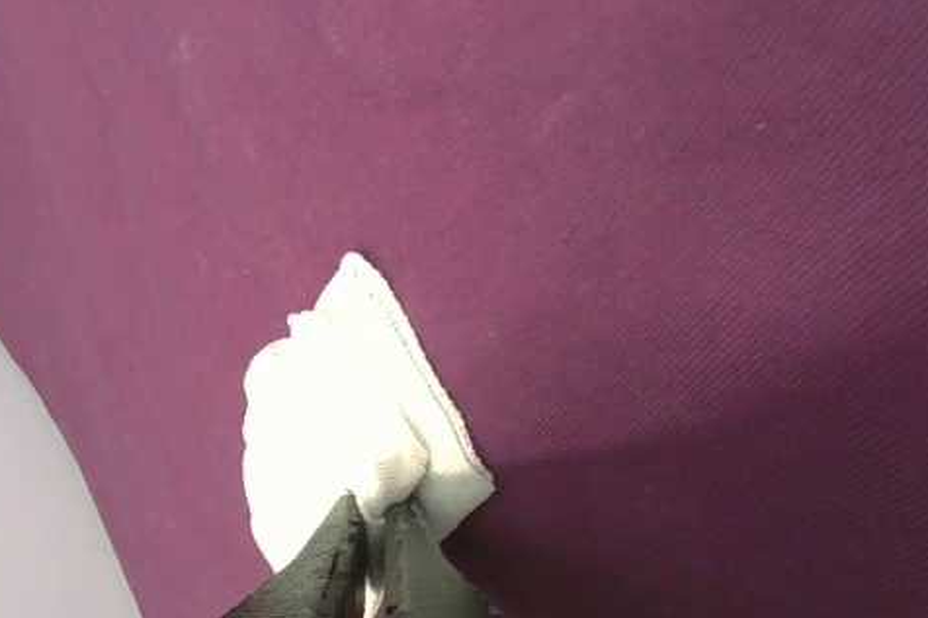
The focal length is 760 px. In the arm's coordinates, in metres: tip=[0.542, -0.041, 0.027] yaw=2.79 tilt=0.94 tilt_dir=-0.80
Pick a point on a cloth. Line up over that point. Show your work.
Cloth: pixel (680, 171)
Spot straight below the gripper: (394, 497)
Offset right in the image: about 0.051 m
Offset up in the image: about 0.073 m
Image right, in the arm's axes = (cos(yaw), sin(yaw)) = (cos(2.79), sin(2.79)) = (-0.939, 0.344)
Image up, in the arm's axes = (-sin(yaw), cos(yaw)) = (-0.344, -0.939)
Move = offset right * image right + offset up * image up = 0.051 * (-0.939, 0.344) + 0.073 * (-0.344, -0.939) = (-0.073, -0.051) m
New position = tip + move = (0.542, -0.041) + (-0.073, -0.051) = (0.469, -0.092) m
Distance to move = sqrt((-0.073)^2 + (-0.051)^2) = 0.089 m
Already lined up (within 0.02 m)? 0.089 >= 0.02, so no
